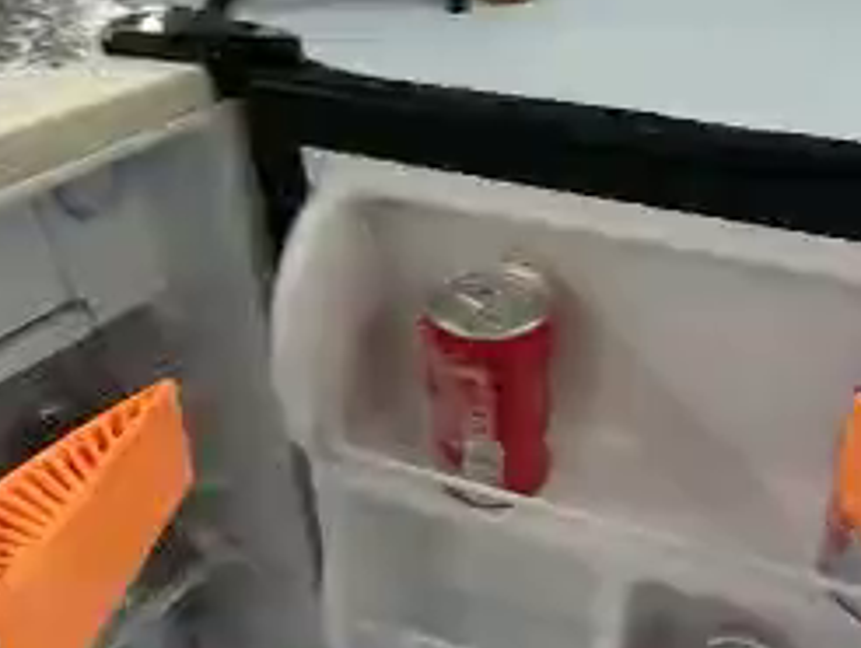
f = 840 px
Is the breadth of the red can smaller than 3 in?
Answer:
yes
From end to end, how long is the red can? A rough figure will do. Reply in plain English.
Answer:
Somewhere around 4 in.
So how far away from us is the door rack in this picture? A rough figure will do. Reply in plain English.
Answer:
The door rack sits about 17 in away.
